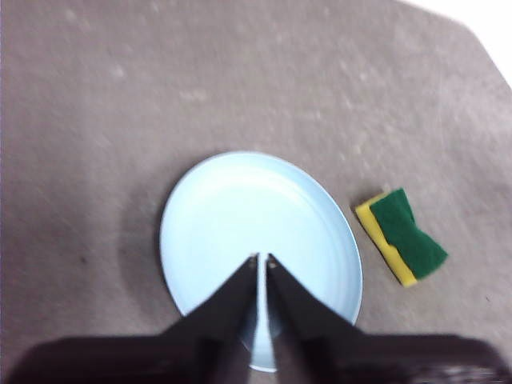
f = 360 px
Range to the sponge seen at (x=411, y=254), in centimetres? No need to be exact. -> 41 centimetres
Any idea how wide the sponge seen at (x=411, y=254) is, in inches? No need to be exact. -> 2 inches
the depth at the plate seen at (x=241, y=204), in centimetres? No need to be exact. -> 36 centimetres
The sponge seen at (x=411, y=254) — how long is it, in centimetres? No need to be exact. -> 10 centimetres
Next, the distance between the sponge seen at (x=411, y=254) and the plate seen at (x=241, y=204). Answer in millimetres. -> 205 millimetres
